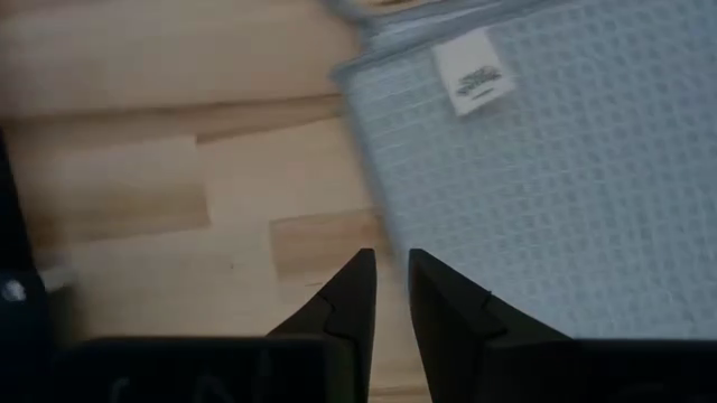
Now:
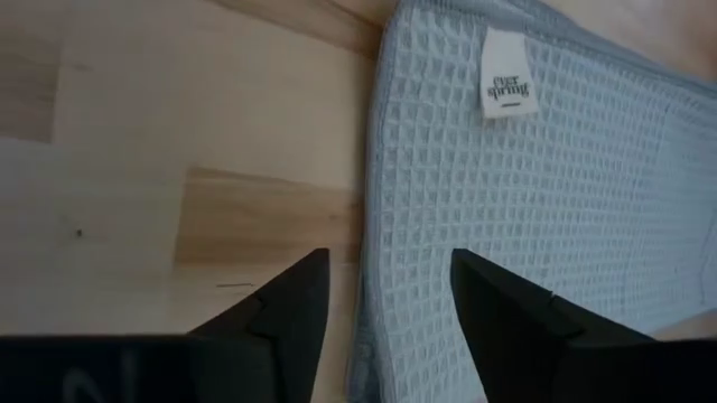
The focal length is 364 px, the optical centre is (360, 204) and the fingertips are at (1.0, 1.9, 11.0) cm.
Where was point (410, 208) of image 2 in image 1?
[421, 208]
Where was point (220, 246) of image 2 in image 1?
[299, 261]
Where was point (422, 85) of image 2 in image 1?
[391, 117]
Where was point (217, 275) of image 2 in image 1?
[304, 278]
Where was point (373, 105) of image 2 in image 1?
[360, 147]
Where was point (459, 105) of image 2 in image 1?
[434, 115]
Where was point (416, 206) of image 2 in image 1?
[426, 205]
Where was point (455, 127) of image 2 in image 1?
[439, 132]
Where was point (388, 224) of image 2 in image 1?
[404, 225]
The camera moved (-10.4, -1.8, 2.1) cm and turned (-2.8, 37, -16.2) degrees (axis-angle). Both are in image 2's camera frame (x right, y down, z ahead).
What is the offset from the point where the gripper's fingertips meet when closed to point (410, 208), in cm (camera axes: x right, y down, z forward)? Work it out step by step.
Match in image 1: (421, 208)
Lens distortion: small
Corrected for the turn = (421, 208) rotated by (2.8, -37, 16.2) degrees = (173, 171)
Shift in x = 173 - 410 = -237 px
Pixels from centre = 173 - 360 = -187 px
Depth = (focal length * move right - pixels from centre * move ahead) / shift = (364 * (-10.4) - (-187) * 2.1) / (-237) = (-3785.6 - (-392.7)) / (-237) = -3392.9 / (-237) = 14.3 cm
Right of the camera = (x - centre x) * depth / focal length = (410 - 360) * 14.3 / 364 = 2.0 cm
Down from the camera = (y - centre y) * depth / focal length = (208 - 204) * 14.3 / 364 = 0.2 cm
From the fingertips = (right, down, depth) - fingertips = (2.0, 0.2, 14.3) - (1.0, 1.9, 11.0) = (1.0, -1.7, 3.3) cm
Between the fingers? no
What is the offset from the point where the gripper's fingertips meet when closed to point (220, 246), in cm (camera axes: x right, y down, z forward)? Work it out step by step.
Match in image 1: (299, 261)
Lens distortion: small
Corrected for the turn = (299, 261) rotated by (2.8, -37, 16.2) degrees = (-39, 192)
Shift in x = -39 - 220 = -259 px
Pixels from centre = -39 - 360 = -399 px
Depth = (focal length * move right - pixels from centre * move ahead) / shift = (364 * (-10.4) - (-399) * 2.1) / (-259) = (-3785.6 - (-837.9)) / (-259) = -2947.7 / (-259) = 11.4 cm
Right of the camera = (x - centre x) * depth / focal length = (220 - 360) * 11.4 / 364 = -4.4 cm
Down from the camera = (y - centre y) * depth / focal length = (246 - 204) * 11.4 / 364 = 1.3 cm
From the fingertips = (right, down, depth) - fingertips = (-4.4, 1.3, 11.4) - (1.0, 1.9, 11.0) = (-5.4, -0.6, 0.4) cm
Between the fingers? no
